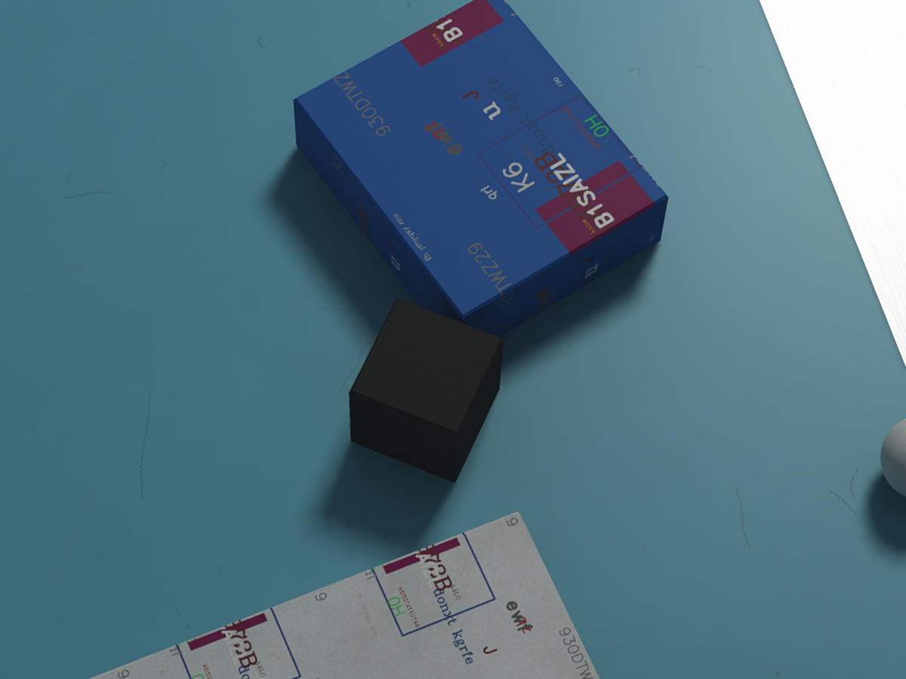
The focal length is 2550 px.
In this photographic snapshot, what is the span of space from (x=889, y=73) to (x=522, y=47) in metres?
0.124

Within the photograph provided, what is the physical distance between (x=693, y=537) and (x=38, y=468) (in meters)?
0.195

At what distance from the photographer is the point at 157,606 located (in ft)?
2.420

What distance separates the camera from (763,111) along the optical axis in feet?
2.693

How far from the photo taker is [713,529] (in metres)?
0.752

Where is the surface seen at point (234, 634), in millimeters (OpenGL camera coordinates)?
(-62, -84, -723)

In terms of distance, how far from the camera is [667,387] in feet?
2.539

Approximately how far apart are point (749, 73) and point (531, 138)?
0.089 meters

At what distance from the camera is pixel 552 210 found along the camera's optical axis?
2.524 feet

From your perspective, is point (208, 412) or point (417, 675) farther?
point (208, 412)

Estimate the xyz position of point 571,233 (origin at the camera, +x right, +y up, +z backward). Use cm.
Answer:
(3.6, 3.2, -76.6)

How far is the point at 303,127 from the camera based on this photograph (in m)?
0.793

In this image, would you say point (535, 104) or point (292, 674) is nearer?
point (292, 674)

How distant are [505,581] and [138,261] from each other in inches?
6.22

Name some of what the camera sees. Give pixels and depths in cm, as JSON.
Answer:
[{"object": "block", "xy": [425, 389], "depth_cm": 73.4}]

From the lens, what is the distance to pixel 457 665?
720 mm

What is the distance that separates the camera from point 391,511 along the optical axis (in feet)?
2.470
